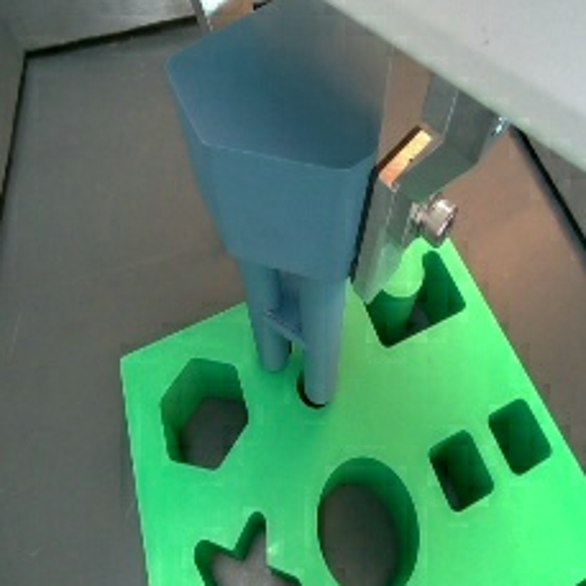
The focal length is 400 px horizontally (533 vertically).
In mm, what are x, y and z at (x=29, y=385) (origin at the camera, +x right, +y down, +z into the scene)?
(-196, 52, 289)

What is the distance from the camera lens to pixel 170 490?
21.6 centimetres

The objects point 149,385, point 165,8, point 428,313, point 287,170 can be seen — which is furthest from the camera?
point 165,8

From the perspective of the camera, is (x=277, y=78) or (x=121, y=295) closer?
(x=277, y=78)

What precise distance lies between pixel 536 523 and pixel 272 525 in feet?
0.448

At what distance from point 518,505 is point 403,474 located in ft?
0.196

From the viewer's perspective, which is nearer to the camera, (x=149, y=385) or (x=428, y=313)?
(x=149, y=385)

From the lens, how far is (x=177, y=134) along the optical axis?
1.295ft

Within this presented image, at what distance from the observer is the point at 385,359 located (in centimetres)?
24.8

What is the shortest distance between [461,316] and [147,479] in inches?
8.02

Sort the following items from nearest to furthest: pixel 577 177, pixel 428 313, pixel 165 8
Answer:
1. pixel 428 313
2. pixel 577 177
3. pixel 165 8

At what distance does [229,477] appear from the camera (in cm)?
21.9

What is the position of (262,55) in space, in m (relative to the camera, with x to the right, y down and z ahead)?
(-0.010, -0.059, 0.131)

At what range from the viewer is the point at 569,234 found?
34.8 centimetres

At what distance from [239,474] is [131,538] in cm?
9.0

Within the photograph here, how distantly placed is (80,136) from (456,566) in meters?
0.416

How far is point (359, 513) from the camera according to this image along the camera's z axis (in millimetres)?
256

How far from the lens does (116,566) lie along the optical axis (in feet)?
0.800

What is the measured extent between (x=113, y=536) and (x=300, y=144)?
0.763 ft

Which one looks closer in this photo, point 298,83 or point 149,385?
point 298,83

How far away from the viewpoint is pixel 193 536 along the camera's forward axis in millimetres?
207

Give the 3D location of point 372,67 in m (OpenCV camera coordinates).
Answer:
(0.025, -0.054, 0.128)

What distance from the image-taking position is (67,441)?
0.273 m
